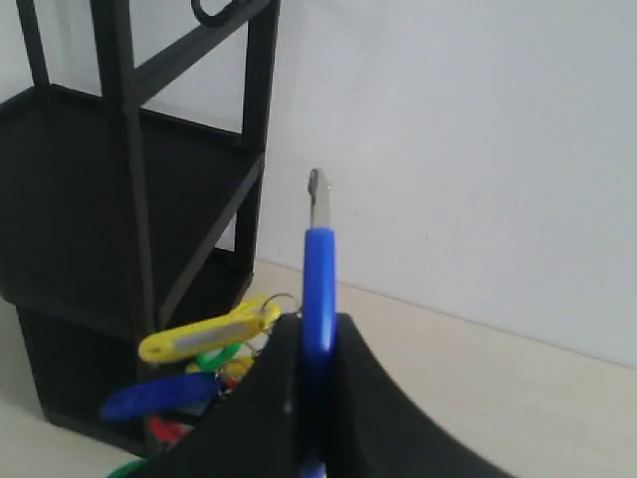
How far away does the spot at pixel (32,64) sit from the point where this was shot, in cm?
46cm
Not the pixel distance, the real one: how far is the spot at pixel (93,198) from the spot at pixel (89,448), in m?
0.21m
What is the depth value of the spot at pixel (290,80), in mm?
442mm
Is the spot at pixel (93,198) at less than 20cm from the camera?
nope
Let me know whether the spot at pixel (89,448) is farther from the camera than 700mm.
nope
